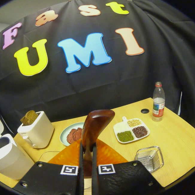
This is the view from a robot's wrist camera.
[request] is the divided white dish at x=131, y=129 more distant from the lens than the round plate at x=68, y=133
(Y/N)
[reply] N
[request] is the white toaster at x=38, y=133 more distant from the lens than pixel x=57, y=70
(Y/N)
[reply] N
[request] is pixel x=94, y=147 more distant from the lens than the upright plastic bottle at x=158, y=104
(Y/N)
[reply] N
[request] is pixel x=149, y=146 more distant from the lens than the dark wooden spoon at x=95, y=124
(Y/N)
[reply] Y
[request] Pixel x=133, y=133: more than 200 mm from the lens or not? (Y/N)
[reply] Y
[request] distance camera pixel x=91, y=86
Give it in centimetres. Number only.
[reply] 72.6
